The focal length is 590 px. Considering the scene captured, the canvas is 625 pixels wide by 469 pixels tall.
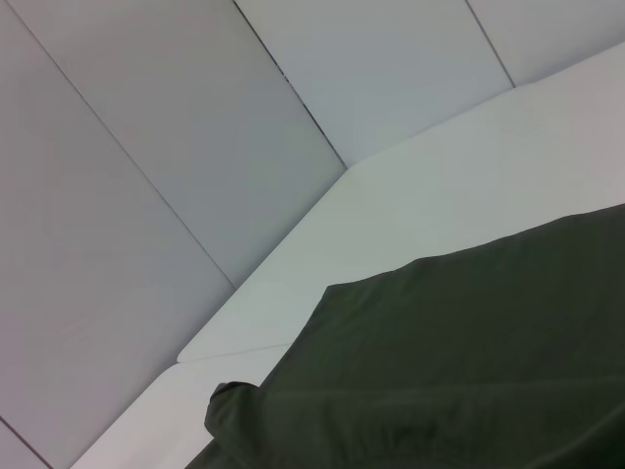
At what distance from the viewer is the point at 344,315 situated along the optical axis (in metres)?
0.656

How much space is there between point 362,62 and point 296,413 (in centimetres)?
74.4

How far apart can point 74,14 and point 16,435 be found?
24.49 inches

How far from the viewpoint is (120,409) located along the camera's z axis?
0.862m

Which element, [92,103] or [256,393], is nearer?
[256,393]

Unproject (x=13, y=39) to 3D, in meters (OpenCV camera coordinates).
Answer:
(-0.430, -0.280, 0.870)

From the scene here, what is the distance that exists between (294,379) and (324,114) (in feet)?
2.405

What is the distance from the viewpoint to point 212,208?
1.035m

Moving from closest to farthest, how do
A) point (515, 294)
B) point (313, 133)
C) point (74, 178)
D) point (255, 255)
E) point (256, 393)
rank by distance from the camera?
point (515, 294) → point (256, 393) → point (74, 178) → point (255, 255) → point (313, 133)

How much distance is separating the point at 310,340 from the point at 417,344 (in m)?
0.175

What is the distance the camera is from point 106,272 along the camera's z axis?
2.920ft

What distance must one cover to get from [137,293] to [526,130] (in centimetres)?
60.7

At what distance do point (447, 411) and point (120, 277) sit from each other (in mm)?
622

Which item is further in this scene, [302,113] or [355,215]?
[302,113]

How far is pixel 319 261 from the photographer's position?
0.879 m

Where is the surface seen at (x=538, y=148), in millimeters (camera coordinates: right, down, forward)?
(270, -103, 715)

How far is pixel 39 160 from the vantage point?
33.82 inches

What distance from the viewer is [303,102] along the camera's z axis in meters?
1.226

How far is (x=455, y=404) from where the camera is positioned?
0.413m

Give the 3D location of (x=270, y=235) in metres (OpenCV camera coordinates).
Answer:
(-0.078, 0.003, 1.111)

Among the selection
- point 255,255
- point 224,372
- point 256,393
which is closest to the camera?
point 256,393

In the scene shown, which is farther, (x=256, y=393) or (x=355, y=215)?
(x=355, y=215)

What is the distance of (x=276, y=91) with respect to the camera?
1187 millimetres
